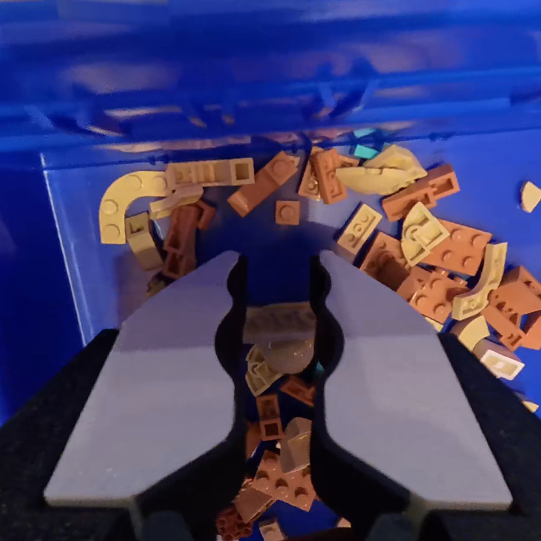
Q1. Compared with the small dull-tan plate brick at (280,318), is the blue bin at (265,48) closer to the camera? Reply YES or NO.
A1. YES

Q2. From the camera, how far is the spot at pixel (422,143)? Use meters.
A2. 0.147

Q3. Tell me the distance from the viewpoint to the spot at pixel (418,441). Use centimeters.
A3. 7.0

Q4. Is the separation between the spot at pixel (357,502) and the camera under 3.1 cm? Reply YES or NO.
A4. NO

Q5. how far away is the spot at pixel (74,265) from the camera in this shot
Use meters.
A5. 0.153

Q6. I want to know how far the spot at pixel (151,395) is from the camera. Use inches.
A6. 3.1

